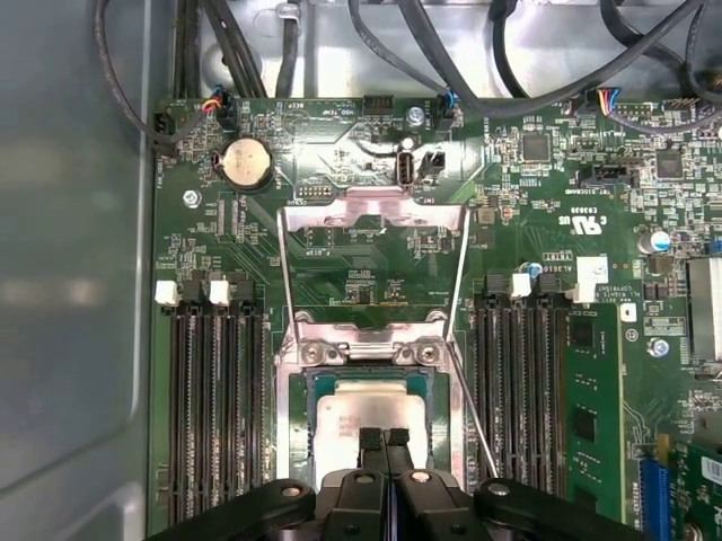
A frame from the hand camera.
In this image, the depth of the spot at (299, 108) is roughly 19.1 cm.
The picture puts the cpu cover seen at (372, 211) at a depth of 18.7 cm.
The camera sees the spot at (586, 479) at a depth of 16.4 cm.
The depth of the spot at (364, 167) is 18.9 cm.
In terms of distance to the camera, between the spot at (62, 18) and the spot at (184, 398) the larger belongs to the spot at (184, 398).
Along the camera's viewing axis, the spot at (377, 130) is 19.0 cm out.
